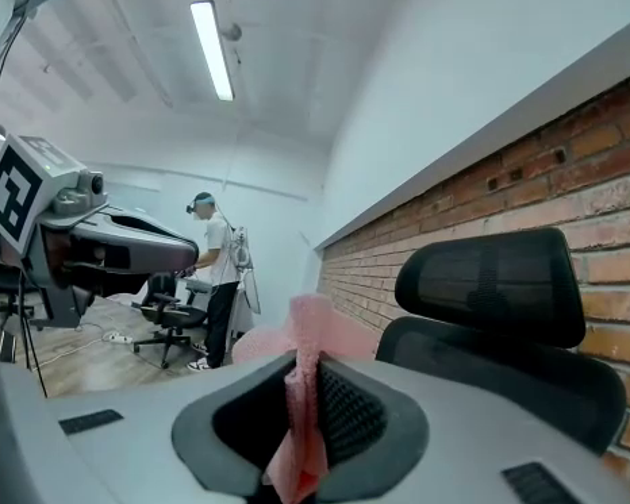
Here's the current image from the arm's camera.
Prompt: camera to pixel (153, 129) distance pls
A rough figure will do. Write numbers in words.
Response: Two hundred fifty-four centimetres.

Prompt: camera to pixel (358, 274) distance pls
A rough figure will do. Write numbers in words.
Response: One hundred twenty-nine centimetres.

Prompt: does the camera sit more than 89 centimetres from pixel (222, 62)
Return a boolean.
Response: True

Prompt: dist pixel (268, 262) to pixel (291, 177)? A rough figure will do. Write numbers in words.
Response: One hundred twenty-eight centimetres.

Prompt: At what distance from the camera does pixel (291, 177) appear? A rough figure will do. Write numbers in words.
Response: Two hundred eighty-five centimetres.

